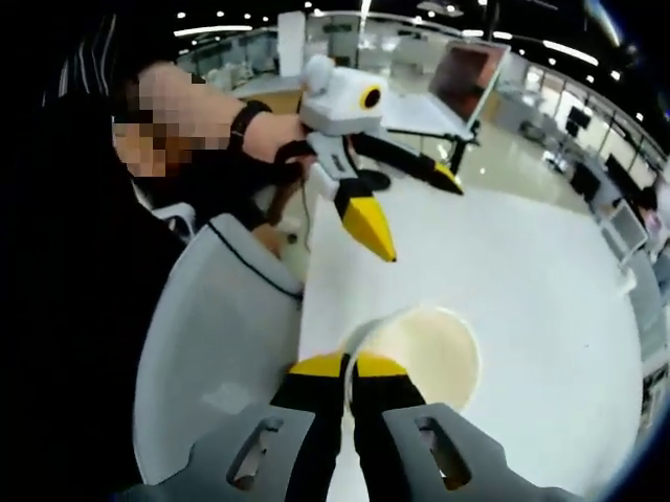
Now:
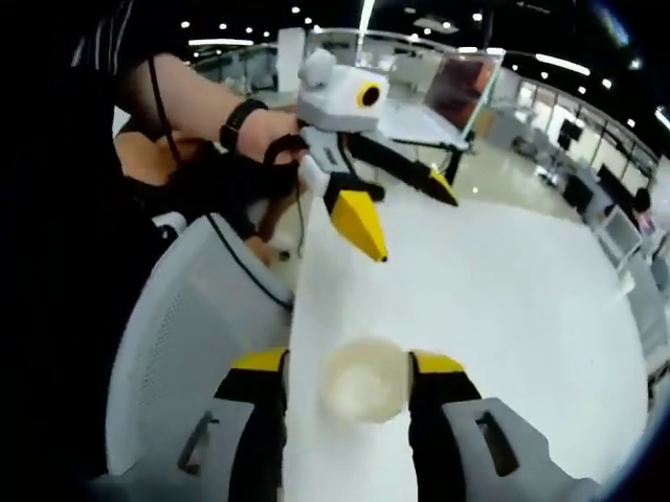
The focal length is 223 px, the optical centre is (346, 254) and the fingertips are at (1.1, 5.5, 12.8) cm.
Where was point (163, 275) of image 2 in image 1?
[179, 283]
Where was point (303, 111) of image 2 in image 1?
[307, 116]
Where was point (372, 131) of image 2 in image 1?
[375, 129]
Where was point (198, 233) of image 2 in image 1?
[207, 243]
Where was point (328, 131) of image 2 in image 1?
[333, 136]
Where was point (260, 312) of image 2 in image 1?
[271, 305]
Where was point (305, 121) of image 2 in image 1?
[310, 127]
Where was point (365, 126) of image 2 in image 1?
[369, 125]
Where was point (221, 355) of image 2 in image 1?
[234, 345]
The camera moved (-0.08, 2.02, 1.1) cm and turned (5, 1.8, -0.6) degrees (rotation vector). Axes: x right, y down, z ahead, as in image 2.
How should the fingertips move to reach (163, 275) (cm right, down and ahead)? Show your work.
In image 1: (179, 283)
Lens distortion: significant, but it mostly cancels in the depth
With the camera's turn undone = (179, 283) rotated by (-5, -1.8, 0.6) degrees = (165, 302)
Parallax in y = 302 - 275 = 27 px
Pixels from centre = 302 - 254 = 48 px
Depth = (focal length * move down - pixels from centre * move ahead) / parallax = (223 * 2.02 - 48 * 1.1) / 27 = (450.46 - 52.8) / 27 = 397.66 / 27 = 14.7 cm
Right of the camera ~ -16.1 cm
Down from the camera ~ 1.9 cm
From the fingertips = (right, down, depth) - fingertips = (-16.1, 1.9, 14.7) - (1.1, 5.5, 12.8) = (-17.2, -3.6, 1.9) cm
Between the fingers? no
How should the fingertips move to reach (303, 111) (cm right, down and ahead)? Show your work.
In image 1: (307, 116)
Lens distortion: too large to triangulate
Depth ~ 17.6 cm
Right of the camera ~ -4.1 cm
Down from the camera ~ -13.6 cm
From the fingertips = (right, down, depth) - fingertips = (-4.1, -13.6, 17.6) - (1.1, 5.5, 12.8) = (-5.2, -19.1, 4.8) cm
Between the fingers? no
